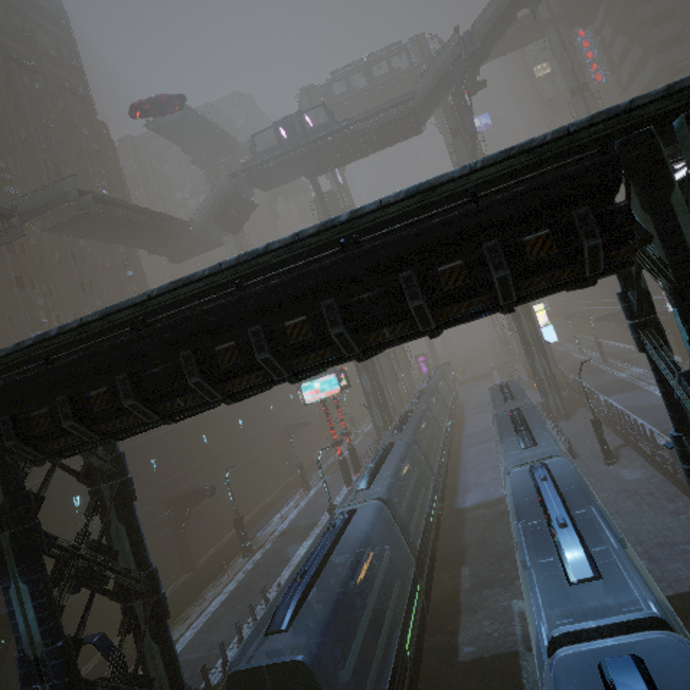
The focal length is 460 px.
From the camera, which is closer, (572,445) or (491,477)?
(572,445)

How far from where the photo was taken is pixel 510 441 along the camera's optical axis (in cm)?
2025

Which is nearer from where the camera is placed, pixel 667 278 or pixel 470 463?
pixel 667 278

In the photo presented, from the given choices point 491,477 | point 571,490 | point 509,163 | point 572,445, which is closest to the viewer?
point 509,163

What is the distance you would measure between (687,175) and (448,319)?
457cm

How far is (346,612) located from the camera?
12.8 metres

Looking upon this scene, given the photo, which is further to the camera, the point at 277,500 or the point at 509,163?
the point at 277,500

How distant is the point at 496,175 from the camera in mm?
6568

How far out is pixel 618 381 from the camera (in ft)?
133

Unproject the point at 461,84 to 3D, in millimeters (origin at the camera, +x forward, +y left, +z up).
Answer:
(37977, -10293, 22939)

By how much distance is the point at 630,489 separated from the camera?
21.4 meters

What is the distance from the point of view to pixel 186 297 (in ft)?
27.2

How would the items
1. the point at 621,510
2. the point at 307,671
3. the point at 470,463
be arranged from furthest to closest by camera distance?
1. the point at 470,463
2. the point at 621,510
3. the point at 307,671

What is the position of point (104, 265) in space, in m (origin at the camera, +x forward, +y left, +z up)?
(49.18, 24.78, 8.46)

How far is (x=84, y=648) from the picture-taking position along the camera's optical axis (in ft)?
81.8

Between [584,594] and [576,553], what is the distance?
112 inches

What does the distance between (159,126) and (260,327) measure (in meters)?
54.3

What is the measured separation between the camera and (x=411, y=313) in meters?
7.38

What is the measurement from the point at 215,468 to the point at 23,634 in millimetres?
28495

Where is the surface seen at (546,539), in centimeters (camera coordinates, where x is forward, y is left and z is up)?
(1219, -531, -503)

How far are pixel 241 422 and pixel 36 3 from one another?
52.5 m

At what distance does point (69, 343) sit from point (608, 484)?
23.7 meters

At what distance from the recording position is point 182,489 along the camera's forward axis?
34007 mm
